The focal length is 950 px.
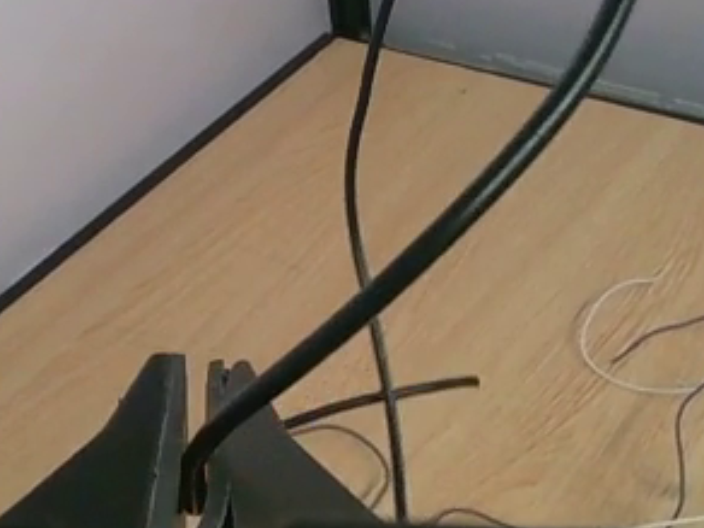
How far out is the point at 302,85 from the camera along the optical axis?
828mm

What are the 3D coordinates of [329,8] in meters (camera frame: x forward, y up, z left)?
(0.914, 0.244, 0.024)

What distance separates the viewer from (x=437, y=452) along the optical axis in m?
0.536

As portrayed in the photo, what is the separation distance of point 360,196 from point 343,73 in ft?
0.576

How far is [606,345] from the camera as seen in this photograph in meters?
0.583

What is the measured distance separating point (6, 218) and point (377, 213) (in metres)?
0.273

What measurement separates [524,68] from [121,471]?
821 millimetres

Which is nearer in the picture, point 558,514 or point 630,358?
point 558,514

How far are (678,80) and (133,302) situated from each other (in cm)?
47.0

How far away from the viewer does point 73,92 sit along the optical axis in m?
0.684

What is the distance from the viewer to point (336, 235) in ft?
2.231

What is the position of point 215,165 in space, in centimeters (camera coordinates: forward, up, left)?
(75.7, 8.0, 11.1)

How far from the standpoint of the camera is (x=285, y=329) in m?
0.616

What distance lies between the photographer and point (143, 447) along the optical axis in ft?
0.329

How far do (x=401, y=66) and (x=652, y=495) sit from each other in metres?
0.450

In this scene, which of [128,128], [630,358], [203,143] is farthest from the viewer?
[203,143]

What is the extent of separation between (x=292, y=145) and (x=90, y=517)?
2.275 ft

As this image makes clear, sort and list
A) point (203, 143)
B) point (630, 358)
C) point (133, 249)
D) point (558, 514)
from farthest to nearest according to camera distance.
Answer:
point (203, 143) → point (133, 249) → point (630, 358) → point (558, 514)

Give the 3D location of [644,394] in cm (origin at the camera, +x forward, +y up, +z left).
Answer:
(55.4, -7.2, -15.9)

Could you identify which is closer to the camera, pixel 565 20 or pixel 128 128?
pixel 128 128

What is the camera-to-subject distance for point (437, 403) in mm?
561

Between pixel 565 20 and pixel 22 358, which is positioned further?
pixel 565 20

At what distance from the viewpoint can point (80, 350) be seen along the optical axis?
0.616 m
